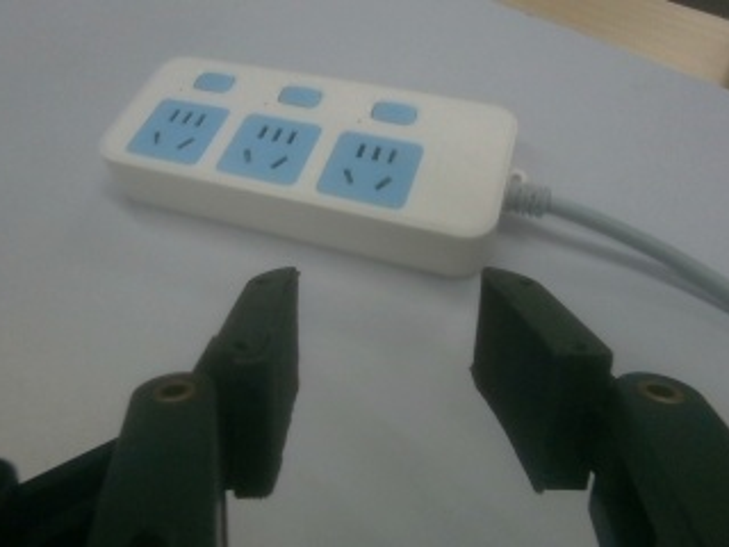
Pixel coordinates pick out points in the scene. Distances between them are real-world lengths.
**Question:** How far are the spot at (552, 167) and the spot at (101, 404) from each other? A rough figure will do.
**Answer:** 21 centimetres

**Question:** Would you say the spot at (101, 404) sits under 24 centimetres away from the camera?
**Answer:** yes

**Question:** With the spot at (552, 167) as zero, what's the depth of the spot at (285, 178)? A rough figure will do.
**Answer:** -4 centimetres

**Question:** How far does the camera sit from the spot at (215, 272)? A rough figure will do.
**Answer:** 20 centimetres

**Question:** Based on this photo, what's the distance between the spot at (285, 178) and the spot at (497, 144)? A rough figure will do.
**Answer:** 8 centimetres

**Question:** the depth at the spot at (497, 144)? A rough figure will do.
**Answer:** 20 centimetres

